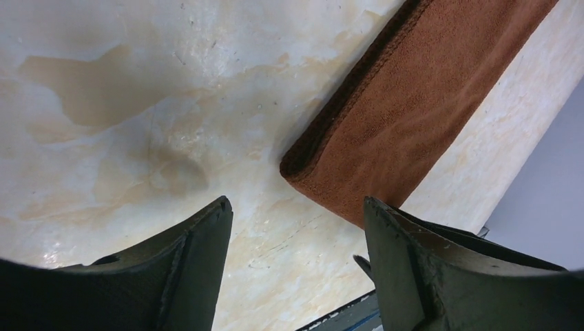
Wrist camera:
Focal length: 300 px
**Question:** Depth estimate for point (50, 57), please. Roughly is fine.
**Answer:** around 9 centimeters

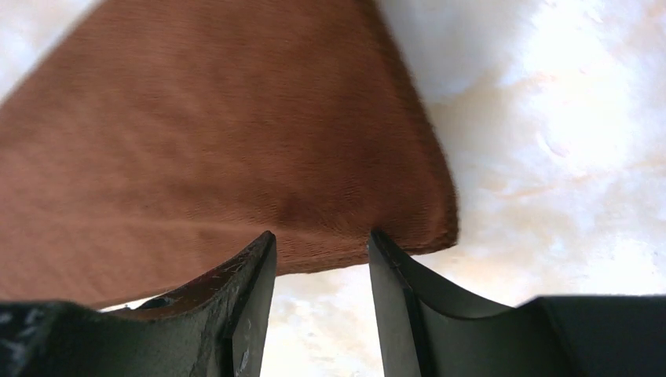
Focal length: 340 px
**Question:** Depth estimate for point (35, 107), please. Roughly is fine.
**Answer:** around 19 centimeters

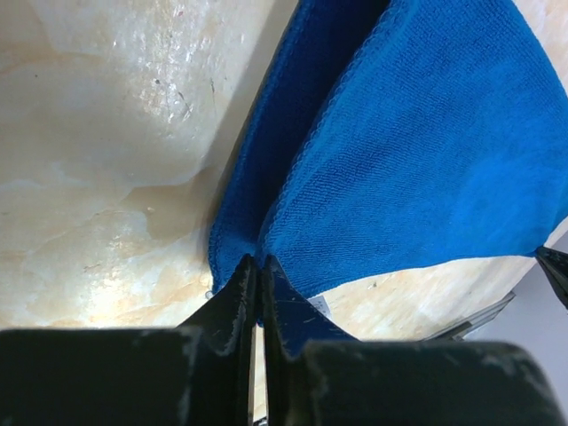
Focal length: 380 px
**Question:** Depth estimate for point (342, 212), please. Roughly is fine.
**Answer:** around 19 centimeters

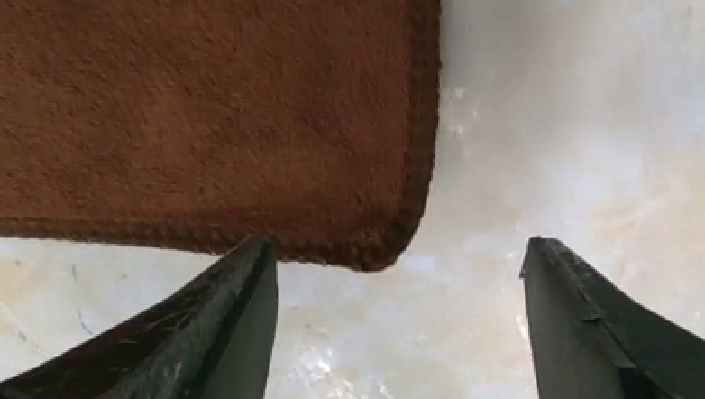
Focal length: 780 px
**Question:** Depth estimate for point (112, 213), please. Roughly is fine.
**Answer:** around 20 centimeters

